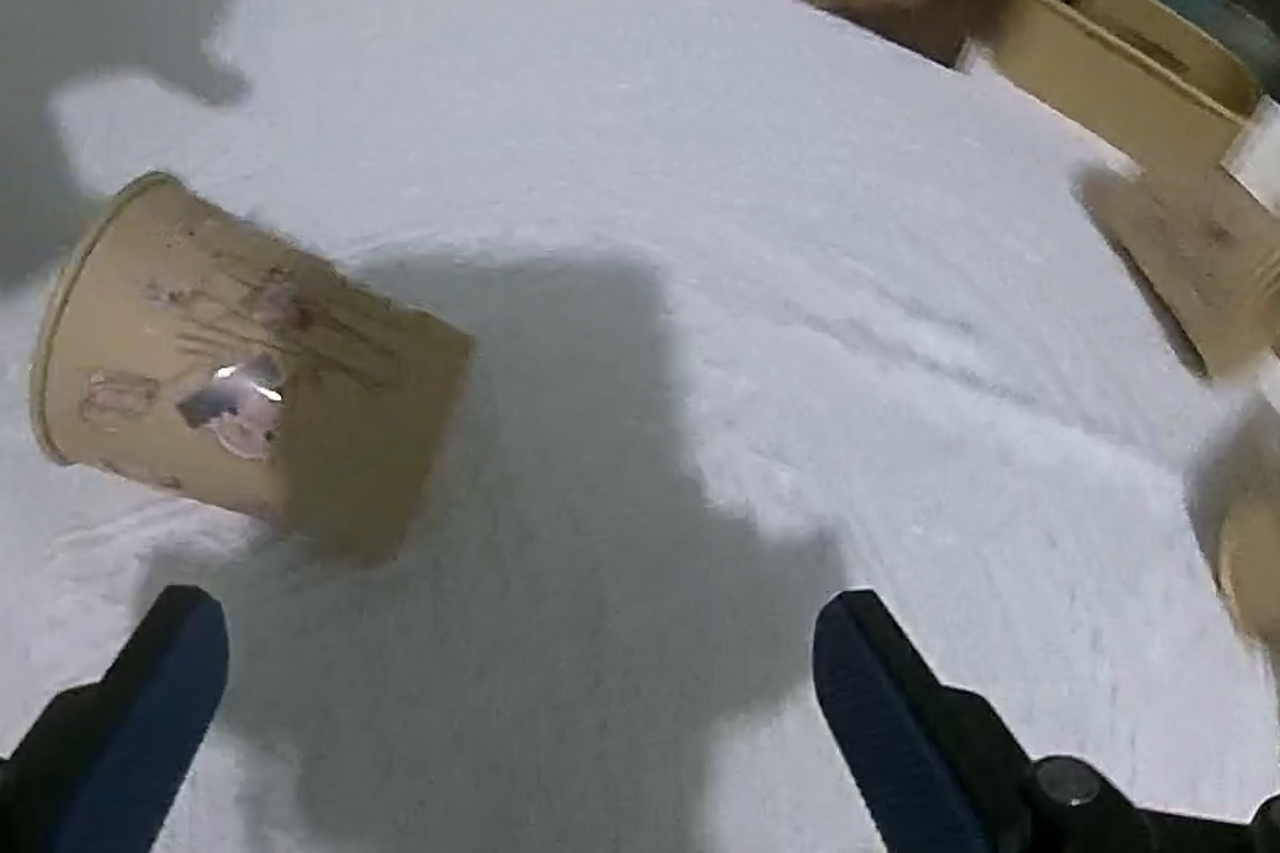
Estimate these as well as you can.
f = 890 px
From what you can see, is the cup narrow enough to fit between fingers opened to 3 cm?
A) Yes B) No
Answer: B
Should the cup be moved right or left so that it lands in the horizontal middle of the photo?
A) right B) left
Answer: A
